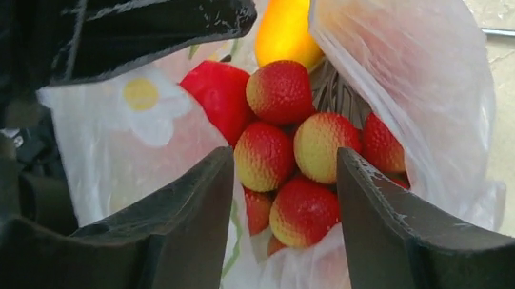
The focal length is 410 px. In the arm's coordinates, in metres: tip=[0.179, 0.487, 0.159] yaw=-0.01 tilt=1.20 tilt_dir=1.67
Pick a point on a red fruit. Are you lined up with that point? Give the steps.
Red fruit: pixel (277, 88)
Where the gripper would land if it went straight down: (347, 201)
Error right in the image ≈ -0.025 m
Error up in the image ≈ 0.054 m
Image right, in the arm's axes = (cos(yaw), sin(yaw)) = (cos(-0.01), sin(-0.01)) = (1.000, -0.010)
Image up, in the arm's axes = (-sin(yaw), cos(yaw)) = (0.010, 1.000)
Move = error right * image right + error up * image up = -0.025 * (1.000, -0.010) + 0.054 * (0.010, 1.000) = (-0.024, 0.054) m
New position = tip + move = (0.179, 0.487) + (-0.024, 0.054) = (0.155, 0.541) m
Length of the move = sqrt((-0.024)^2 + 0.054^2) = 0.059 m
Lined up (within 0.02 m)? 0.059 >= 0.02, so no
